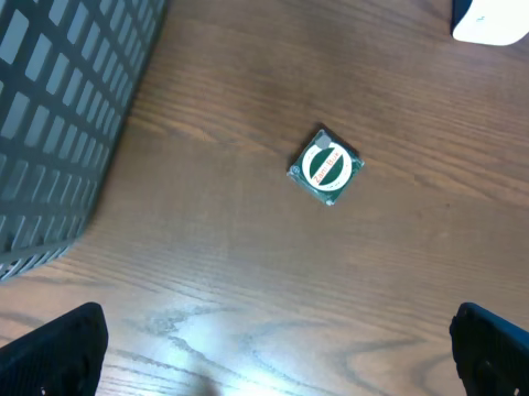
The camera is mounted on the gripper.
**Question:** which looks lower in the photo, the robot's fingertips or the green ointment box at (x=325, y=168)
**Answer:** The robot's fingertips

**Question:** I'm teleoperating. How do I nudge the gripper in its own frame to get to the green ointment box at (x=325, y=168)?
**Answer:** 2.2 inches to the right / 3.0 inches down / 12.1 inches forward

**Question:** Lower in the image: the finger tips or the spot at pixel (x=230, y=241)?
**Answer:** The finger tips

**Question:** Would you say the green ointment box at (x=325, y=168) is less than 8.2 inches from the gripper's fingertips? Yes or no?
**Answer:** No

